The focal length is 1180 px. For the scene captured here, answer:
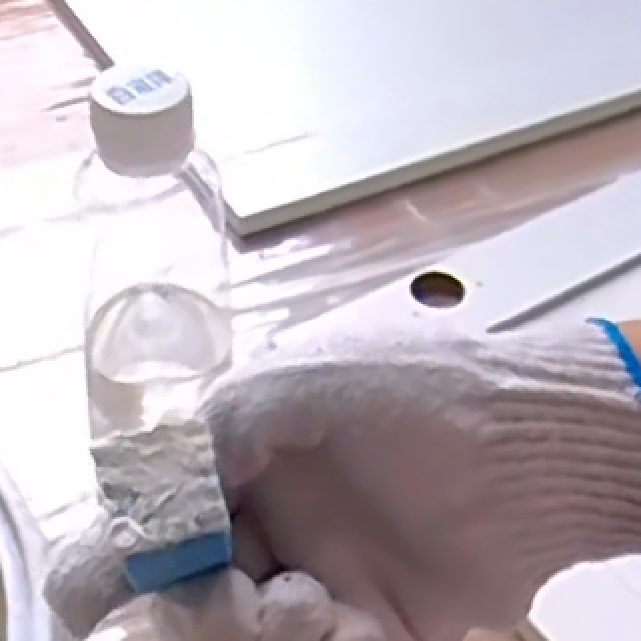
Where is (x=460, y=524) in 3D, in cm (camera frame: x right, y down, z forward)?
(3.5, 5.1, 30.3)

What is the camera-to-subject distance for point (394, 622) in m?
0.321

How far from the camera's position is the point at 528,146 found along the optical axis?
2.170ft

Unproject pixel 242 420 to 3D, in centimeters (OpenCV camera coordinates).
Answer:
(-2.0, 2.5, 30.1)

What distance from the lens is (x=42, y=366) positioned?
0.529 metres

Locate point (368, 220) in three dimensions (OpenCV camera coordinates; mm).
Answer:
(25, -52, 617)

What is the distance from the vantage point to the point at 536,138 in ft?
2.176

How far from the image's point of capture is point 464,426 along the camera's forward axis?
11.56 inches

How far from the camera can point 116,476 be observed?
0.838 ft

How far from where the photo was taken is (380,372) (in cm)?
29.6

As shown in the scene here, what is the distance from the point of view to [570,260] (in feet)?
1.900

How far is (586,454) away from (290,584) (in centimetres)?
8.1

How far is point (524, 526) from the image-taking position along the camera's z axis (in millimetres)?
302

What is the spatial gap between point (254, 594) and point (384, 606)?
0.045 meters

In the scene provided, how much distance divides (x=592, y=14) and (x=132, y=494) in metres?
0.624
